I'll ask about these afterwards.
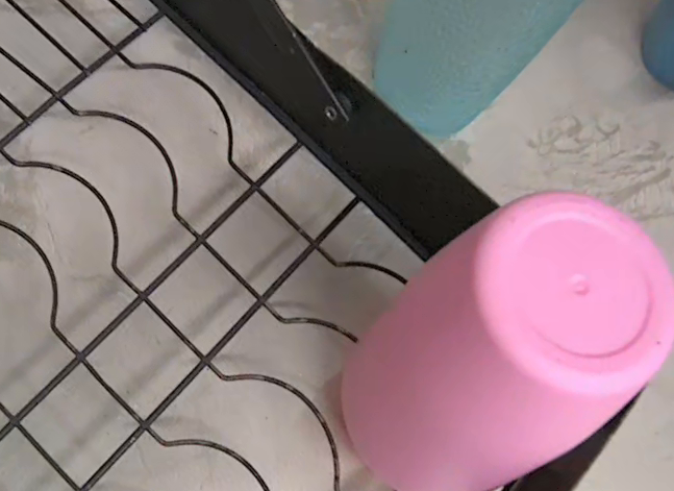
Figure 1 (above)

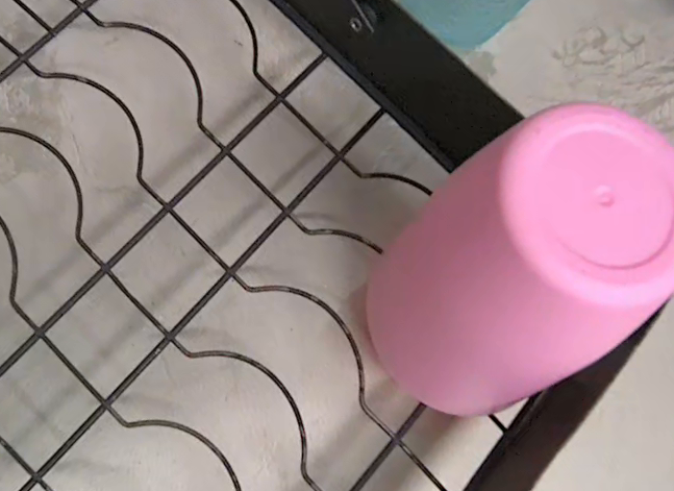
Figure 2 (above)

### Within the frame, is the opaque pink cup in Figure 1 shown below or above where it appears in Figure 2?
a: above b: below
b: below

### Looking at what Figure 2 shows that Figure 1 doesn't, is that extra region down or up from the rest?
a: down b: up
a: down

